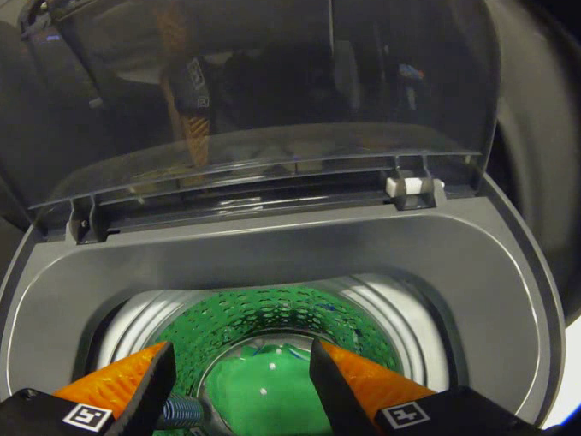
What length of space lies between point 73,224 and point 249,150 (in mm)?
153

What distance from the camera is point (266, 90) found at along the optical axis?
0.139 meters

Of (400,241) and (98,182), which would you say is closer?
(98,182)

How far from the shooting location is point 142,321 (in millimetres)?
224

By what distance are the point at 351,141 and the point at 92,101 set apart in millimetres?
161

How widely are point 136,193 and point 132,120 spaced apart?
0.204 ft

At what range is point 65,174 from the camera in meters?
0.151

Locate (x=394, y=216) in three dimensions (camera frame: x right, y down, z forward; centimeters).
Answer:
(7.2, -0.2, 18.6)

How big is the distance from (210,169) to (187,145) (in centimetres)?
2.4

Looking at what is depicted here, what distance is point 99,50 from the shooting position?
3.89 inches

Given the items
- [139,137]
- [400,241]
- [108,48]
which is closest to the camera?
[108,48]

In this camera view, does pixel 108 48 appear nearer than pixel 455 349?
Yes

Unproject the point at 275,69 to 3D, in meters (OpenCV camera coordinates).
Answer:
(-0.004, -0.091, 0.131)

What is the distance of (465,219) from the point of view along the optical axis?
0.178 m

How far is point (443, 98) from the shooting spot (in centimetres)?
14.8

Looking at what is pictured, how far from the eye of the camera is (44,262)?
16.0 centimetres

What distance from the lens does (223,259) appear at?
0.200 meters
